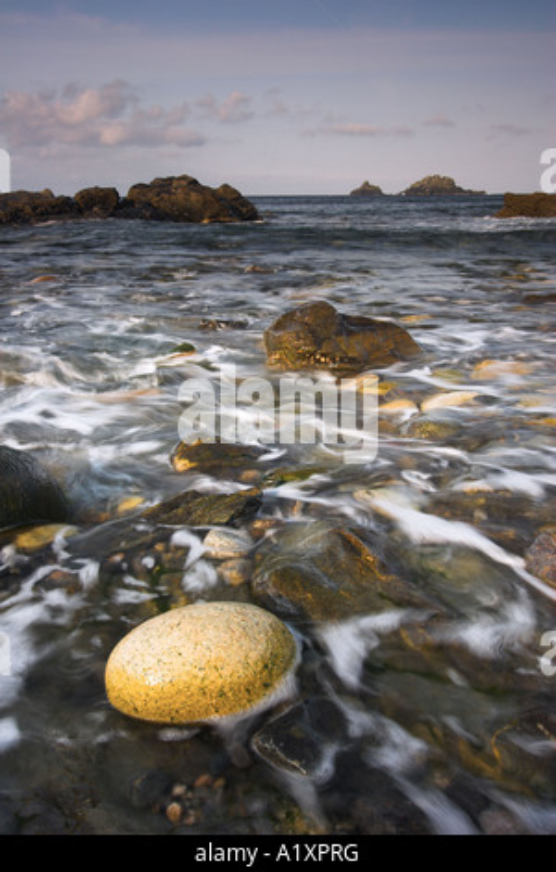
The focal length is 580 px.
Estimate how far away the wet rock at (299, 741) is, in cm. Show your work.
Opposite edges: (268, 764), (333, 702)
Real span ≈ 24.3 cm
Apparent span = √((333 - 268)² + (764 - 702)²) = 90 px
Depth = focal length × real span / apparent span = 580 × 24.3 / 90 = 156.6 cm
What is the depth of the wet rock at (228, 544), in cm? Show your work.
Opposite edges: (202, 544), (253, 544)
Real span ≈ 21.4 cm
Apparent span = 253 - 202 = 51 px
Depth = focal length × real span / apparent span = 580 × 21.4 / 51 = 243.4 cm
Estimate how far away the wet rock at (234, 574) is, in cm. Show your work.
Opposite edges: (217, 570), (251, 570)
Real span ≈ 13.4 cm
Apparent span = 251 - 217 = 34 px
Depth = focal length × real span / apparent span = 580 × 13.4 / 34 = 228.6 cm
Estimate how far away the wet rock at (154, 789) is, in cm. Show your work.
Opposite edges: (131, 784), (172, 784)
Real span ≈ 10.2 cm
Apparent span = 172 - 131 = 41 px
Depth = focal length × real span / apparent span = 580 × 10.2 / 41 = 144.3 cm
